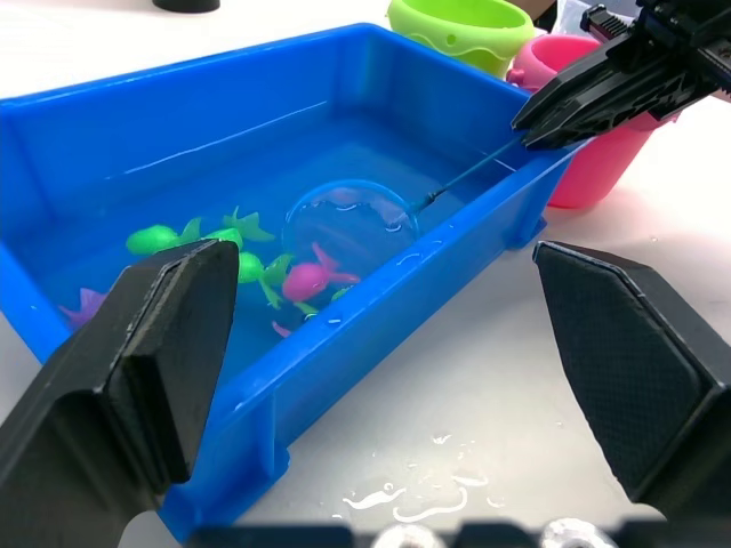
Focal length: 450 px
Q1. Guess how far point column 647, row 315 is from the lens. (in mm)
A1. approximately 65 millimetres

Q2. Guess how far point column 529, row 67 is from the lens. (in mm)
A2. approximately 302 millimetres

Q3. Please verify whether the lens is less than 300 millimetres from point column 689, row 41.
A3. yes

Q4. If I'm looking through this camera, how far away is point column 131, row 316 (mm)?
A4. approximately 62 millimetres

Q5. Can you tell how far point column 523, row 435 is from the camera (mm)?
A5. approximately 205 millimetres

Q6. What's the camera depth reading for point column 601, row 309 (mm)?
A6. approximately 75 millimetres

